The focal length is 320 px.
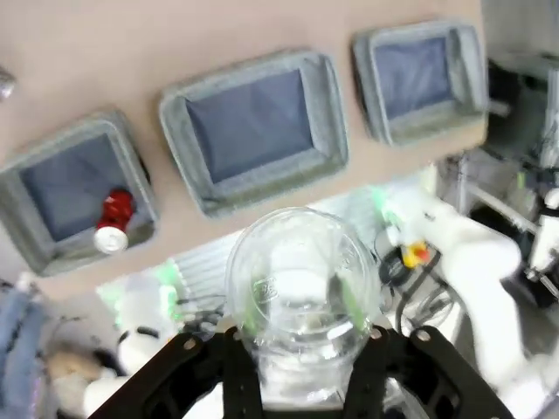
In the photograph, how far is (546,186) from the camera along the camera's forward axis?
1.208 ft

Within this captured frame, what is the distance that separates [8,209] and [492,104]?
6.931ft

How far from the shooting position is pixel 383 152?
0.663 meters

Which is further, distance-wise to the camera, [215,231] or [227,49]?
[215,231]

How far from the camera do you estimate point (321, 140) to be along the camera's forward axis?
0.590 m

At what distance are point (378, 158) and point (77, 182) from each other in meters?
0.609

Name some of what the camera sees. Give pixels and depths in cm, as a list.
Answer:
- cup (301, 279): 10.2 cm

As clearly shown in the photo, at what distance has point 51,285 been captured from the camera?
561 millimetres

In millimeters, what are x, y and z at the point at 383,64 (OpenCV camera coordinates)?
(202, -298, 558)

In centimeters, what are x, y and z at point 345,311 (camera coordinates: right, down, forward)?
(2.1, 3.1, 9.8)

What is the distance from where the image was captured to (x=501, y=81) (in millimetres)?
1250

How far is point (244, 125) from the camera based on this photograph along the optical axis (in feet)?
1.775

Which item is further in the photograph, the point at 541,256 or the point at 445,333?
the point at 541,256

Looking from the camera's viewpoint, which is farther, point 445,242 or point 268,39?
point 445,242

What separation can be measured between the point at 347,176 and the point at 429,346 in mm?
590

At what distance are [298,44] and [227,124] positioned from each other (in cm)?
19.0

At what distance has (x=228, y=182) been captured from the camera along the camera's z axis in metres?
0.582

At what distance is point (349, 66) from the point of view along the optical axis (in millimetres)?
549
